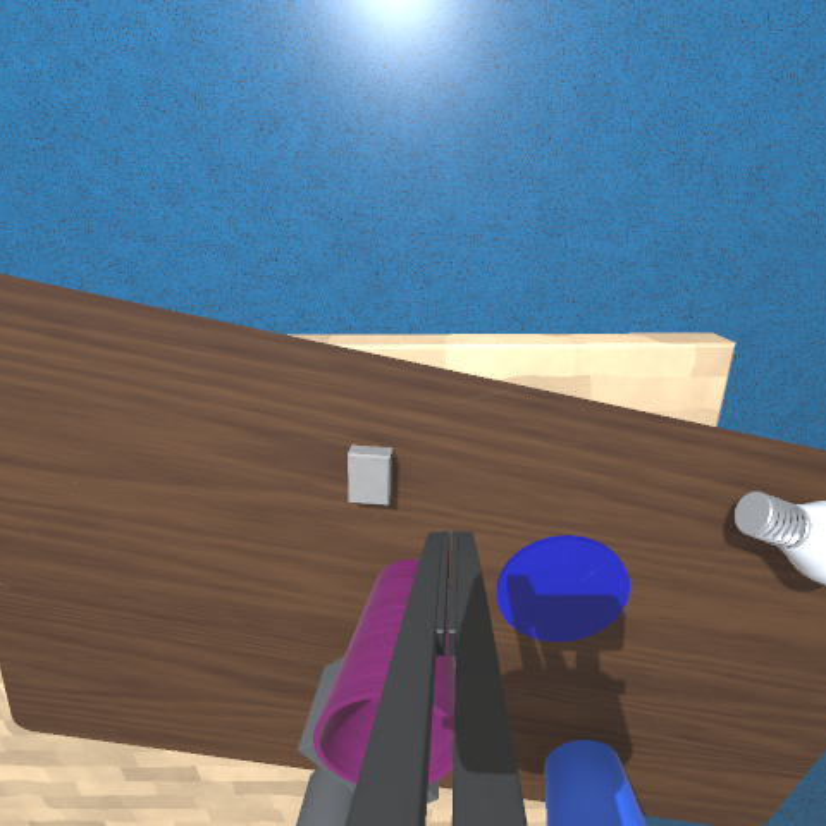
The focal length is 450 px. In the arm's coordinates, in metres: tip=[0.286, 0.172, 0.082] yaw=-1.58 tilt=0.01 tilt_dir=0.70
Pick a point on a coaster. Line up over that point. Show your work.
Coaster: pixel (563, 589)
Where the gripper would land: (459, 386)
Offset right in the picture ≈ 0.068 m
Offset up in the picture ≈ -0.140 m
Picture right, in the arm's axes = (cos(yaw), sin(yaw)) = (cos(-1.58), sin(-1.58)) = (-0.009, -1.000)
Picture up, in the arm's axes = (-sin(yaw), cos(yaw)) = (1.000, -0.009)
Move = offset right × picture right + offset up × picture up = 0.068 × (-0.009, -1.000) + (-0.140) × (1.000, -0.009) = (-0.141, -0.067) m
Goal = tip + move = (0.286, 0.172) + (-0.141, -0.067) = (0.145, 0.105) m
Distance to move = √((-0.141)² + (-0.067)²) = 0.156 m
Lined up before moving (within 0.02 m)? 0.156 ≥ 0.02, so no
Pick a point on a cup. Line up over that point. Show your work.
Cup: pixel (369, 680)
Where the gripper would land: (459, 386)
Offset right in the picture ≈ -0.040 m
Offset up in the picture ≈ -0.110 m
Picture right, in the arm's axes = (cos(yaw), sin(yaw)) = (cos(-1.58), sin(-1.58)) = (-0.009, -1.000)
Picture up, in the arm's axes = (-sin(yaw), cos(yaw)) = (1.000, -0.009)
Move = offset right × picture right + offset up × picture up = -0.040 × (-0.009, -1.000) + (-0.110) × (1.000, -0.009) = (-0.110, 0.041) m
Goal = tip + move = (0.286, 0.172) + (-0.110, 0.041) = (0.176, 0.213) m
Distance to move = √((-0.110)² + 0.041²) = 0.117 m
Lined up before moving (within 0.02 m)? 0.117 ≥ 0.02, so no
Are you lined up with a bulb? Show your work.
Bulb: pixel (818, 537)
Where the gripper would land: (459, 386)
Offset right in the picture ≈ 0.193 m
Offset up in the picture ≈ -0.072 m
Picture right, in the arm's axes = (cos(yaw), sin(yaw)) = (cos(-1.58), sin(-1.58)) = (-0.009, -1.000)
Picture up, in the arm's axes = (-sin(yaw), cos(yaw)) = (1.000, -0.009)
Move = offset right × picture right + offset up × picture up = 0.193 × (-0.009, -1.000) + (-0.072) × (1.000, -0.009) = (-0.074, -0.192) m
Goal = tip + move = (0.286, 0.172) + (-0.074, -0.192) = (0.212, -0.020) m
Distance to move = √((-0.074)² + (-0.192)²) = 0.206 m
Lined up (within 0.02 m)? 0.206 ≥ 0.02, so no
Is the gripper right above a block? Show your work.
Block: pixel (370, 475)
Where the gripper would land: (459, 386)
Offset right in the picture ≈ -0.051 m
Offset up in the picture ≈ -0.049 m
Picture right, in the arm's axes = (cos(yaw), sin(yaw)) = (cos(-1.58), sin(-1.58)) = (-0.009, -1.000)
Picture up, in the arm's axes = (-sin(yaw), cos(yaw)) = (1.000, -0.009)
Move = offset right × picture right + offset up × picture up = -0.051 × (-0.009, -1.000) + (-0.049) × (1.000, -0.009) = (-0.049, 0.051) m
Goal = tip + move = (0.286, 0.172) + (-0.049, 0.051) = (0.237, 0.223) m
Distance to move = √((-0.049)² + 0.051²) = 0.071 m
Lined up (within 0.02 m)? 0.071 ≥ 0.02, so no
